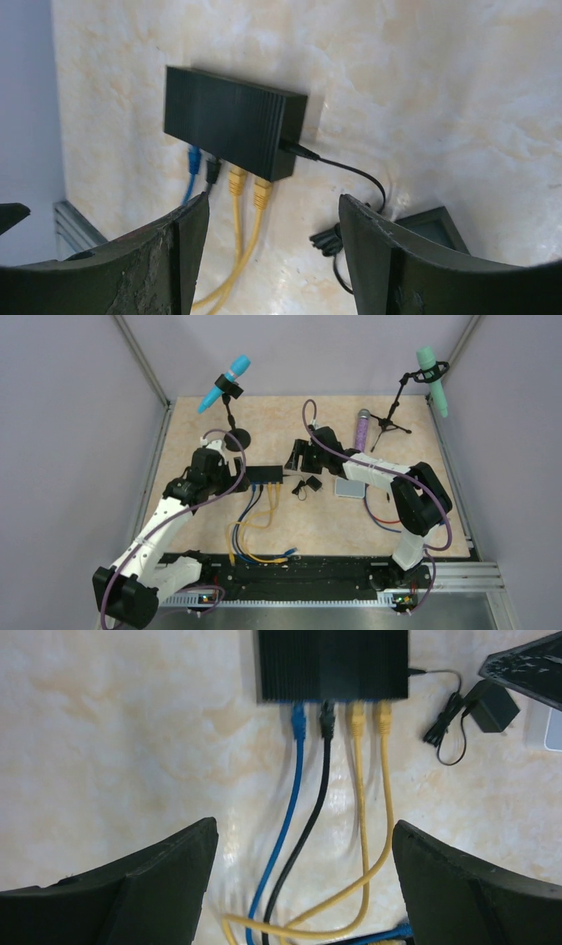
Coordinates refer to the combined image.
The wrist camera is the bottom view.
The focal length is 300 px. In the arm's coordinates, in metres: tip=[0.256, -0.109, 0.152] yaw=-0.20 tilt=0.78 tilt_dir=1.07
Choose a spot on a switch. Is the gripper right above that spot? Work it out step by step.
Switch: pixel (332, 661)
Where the gripper would land: (258, 790)
Gap right in the image: about 0.060 m
Gap up in the image: about 0.113 m
Image right, in the arm's axes = (cos(yaw), sin(yaw)) = (cos(-0.20), sin(-0.20)) = (0.980, -0.199)
Image up, in the arm's axes = (-sin(yaw), cos(yaw)) = (0.199, 0.980)
Move = gap right * image right + gap up * image up = 0.060 * (0.980, -0.199) + 0.113 * (0.199, 0.980) = (0.081, 0.099) m
New position = tip + move = (0.256, -0.109) + (0.081, 0.099) = (0.337, -0.010) m
Length of the move = sqrt(0.081^2 + 0.099^2) = 0.128 m
Lined up (within 0.02 m)? 0.128 >= 0.02, so no
